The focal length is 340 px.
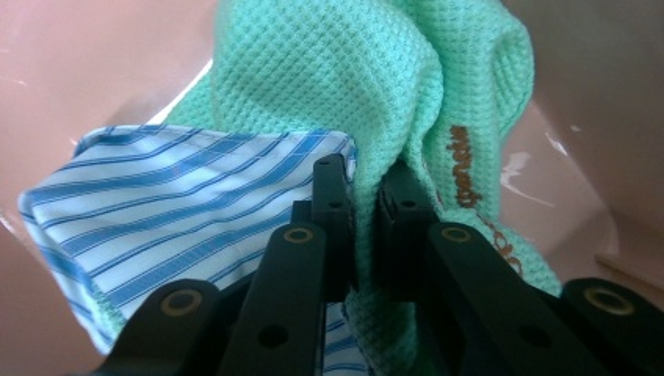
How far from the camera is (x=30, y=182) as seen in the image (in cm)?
12.4

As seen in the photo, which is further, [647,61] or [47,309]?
[47,309]

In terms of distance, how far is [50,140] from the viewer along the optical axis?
0.12m

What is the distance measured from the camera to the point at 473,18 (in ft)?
0.31

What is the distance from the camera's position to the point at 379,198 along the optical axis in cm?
9.3

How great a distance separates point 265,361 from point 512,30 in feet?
0.34

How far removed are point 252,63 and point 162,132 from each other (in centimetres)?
3.9

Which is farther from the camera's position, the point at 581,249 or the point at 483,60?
the point at 581,249

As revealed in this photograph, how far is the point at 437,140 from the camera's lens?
0.10 metres

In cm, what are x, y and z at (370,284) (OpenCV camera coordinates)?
(1.1, 2.7, 9.5)

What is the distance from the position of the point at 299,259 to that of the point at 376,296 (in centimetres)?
3.6

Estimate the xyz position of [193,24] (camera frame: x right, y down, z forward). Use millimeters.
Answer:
(-49, -58, 120)

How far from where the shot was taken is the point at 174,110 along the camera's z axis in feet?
0.38

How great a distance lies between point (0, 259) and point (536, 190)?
0.22 meters

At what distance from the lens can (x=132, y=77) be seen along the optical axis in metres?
0.12

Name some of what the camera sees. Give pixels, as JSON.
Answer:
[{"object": "blue striped cloth", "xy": [171, 195]}, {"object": "green waffle cloth", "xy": [353, 71]}]

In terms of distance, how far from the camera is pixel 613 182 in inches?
5.58

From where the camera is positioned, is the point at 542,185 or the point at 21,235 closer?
the point at 21,235
